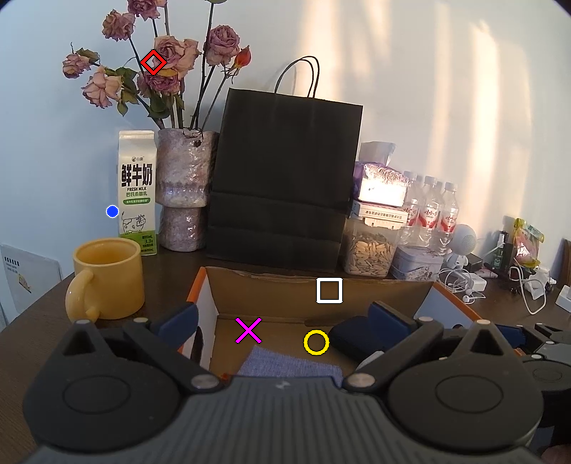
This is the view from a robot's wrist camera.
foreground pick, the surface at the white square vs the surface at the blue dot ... the surface at the white square
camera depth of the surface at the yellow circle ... 30.7 cm
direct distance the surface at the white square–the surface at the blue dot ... 58.4 cm
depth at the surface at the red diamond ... 31.2 cm
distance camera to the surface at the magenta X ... 31.1 cm
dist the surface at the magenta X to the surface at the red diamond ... 41.8 cm
